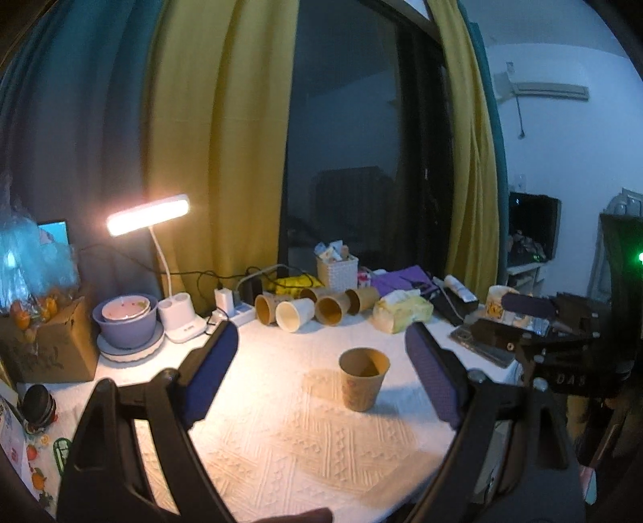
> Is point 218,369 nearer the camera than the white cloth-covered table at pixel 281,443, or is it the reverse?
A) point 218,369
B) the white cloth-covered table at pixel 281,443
A)
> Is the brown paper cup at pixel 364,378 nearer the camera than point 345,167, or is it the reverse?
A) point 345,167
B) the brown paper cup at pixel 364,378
B)
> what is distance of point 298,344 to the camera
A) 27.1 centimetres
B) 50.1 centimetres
B)
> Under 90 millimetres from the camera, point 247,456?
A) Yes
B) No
B)
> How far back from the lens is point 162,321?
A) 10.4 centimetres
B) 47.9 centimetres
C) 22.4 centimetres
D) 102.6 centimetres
B)
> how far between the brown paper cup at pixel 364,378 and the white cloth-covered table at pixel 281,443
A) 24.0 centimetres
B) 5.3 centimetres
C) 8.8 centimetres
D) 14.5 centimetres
D)
